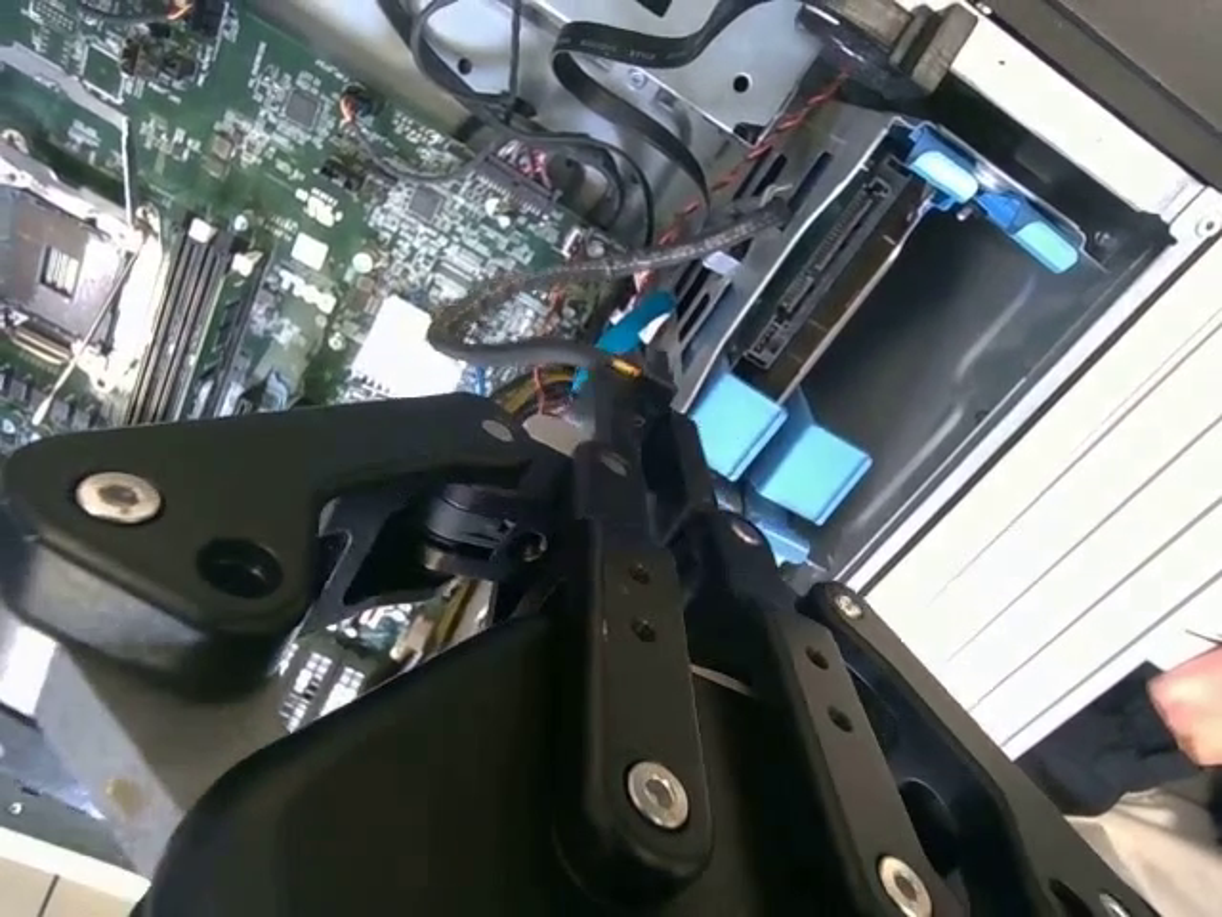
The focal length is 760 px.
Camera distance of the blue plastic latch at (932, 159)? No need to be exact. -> ~170mm
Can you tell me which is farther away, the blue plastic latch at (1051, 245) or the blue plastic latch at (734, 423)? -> the blue plastic latch at (734, 423)
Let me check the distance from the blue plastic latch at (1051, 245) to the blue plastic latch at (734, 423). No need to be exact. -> ~87mm
